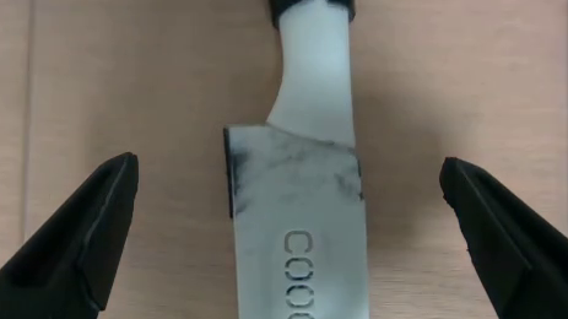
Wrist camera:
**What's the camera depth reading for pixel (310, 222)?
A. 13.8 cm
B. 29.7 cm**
A

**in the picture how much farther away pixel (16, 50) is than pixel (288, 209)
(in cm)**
2.3 cm

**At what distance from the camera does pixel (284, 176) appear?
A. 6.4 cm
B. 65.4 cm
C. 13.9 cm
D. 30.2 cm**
C

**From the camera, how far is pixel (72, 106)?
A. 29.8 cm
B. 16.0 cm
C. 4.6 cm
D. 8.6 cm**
B

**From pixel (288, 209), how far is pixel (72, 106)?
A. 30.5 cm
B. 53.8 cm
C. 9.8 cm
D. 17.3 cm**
C

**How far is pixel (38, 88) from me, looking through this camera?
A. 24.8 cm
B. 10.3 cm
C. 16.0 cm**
C

